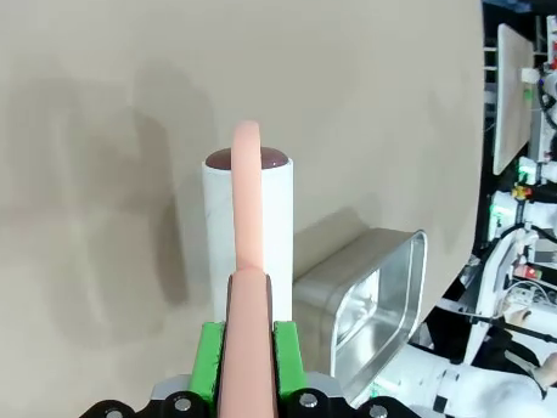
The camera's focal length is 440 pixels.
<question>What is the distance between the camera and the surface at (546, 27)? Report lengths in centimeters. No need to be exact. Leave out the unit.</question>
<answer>313</answer>
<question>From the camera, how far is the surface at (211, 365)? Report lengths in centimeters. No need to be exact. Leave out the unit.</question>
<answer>13</answer>
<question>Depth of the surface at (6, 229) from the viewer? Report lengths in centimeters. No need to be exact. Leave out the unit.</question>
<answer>17</answer>
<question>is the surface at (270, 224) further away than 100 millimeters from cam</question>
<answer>Yes</answer>
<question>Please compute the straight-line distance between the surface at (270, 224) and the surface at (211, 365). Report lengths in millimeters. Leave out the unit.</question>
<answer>84</answer>
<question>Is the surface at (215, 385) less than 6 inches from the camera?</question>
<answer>Yes</answer>
